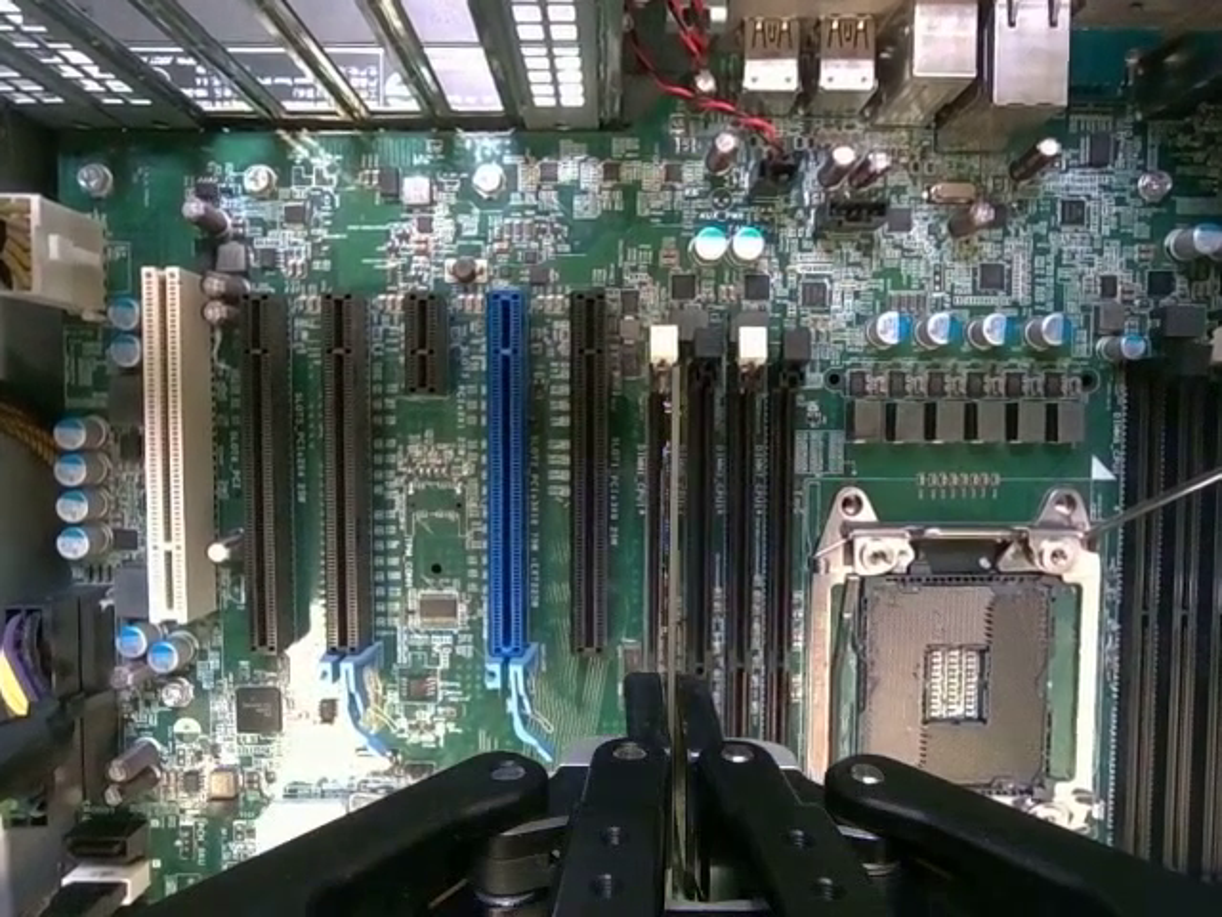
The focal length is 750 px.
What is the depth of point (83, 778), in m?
0.183
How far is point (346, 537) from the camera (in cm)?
19.0
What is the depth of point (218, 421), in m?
0.192
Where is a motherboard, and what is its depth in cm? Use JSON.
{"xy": [457, 556], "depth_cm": 19.6}
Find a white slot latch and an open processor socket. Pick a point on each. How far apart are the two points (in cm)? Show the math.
White slot latch: pixel (661, 344), depth ≈ 17.6 cm
Open processor socket: pixel (957, 671), depth ≈ 19.6 cm
Offset in the image plane ≈ 11.4 cm
Depth offset = 19.6 - 17.6 = 2.0 cm
Distance = √(offset in the image plane² + depth offset²) = √(11.4² + 2.0²) = 11.6 cm
